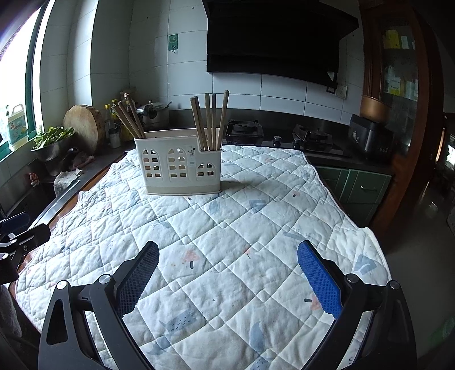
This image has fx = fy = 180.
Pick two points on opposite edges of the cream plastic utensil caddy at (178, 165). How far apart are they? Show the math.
True size ≈ 16.1 cm
Edge pixels: (176, 129), (180, 195)
Apparent size = √((180 − 176)² + (195 − 129)²) = 66 px
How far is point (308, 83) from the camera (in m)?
0.977
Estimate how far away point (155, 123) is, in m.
0.989
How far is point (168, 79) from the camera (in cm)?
102.0
